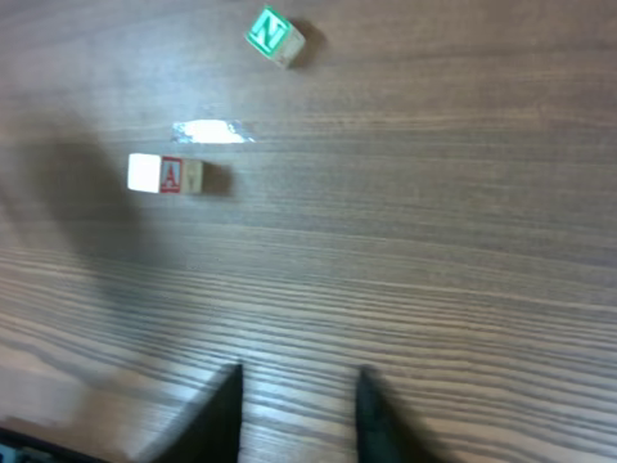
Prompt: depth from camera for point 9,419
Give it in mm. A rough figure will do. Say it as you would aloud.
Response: Five hundred seven millimetres.

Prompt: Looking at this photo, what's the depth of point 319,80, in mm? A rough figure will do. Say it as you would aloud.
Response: Three hundred thirty-six millimetres.

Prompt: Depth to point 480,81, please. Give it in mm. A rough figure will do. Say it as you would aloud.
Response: Two hundred ninety-seven millimetres.

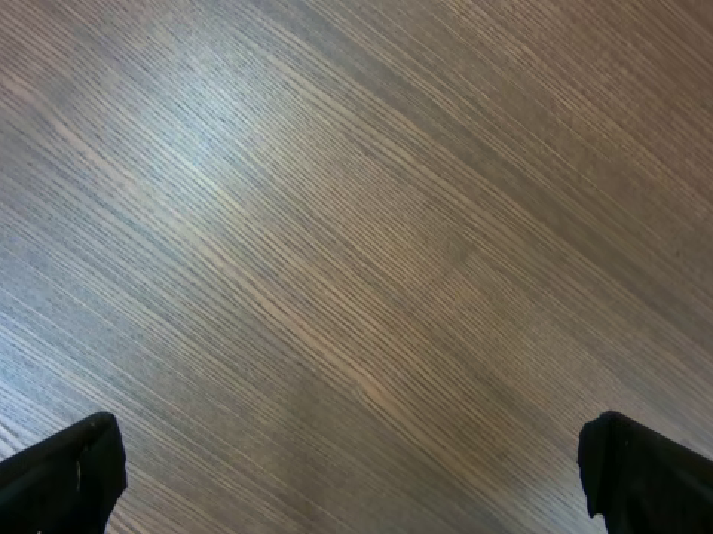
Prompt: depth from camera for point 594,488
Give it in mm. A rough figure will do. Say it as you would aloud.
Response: Ninety-three millimetres.

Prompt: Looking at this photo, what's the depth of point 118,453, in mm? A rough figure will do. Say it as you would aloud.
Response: Ninety-four millimetres.

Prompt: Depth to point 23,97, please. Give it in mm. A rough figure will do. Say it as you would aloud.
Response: Two hundred thirty-two millimetres.

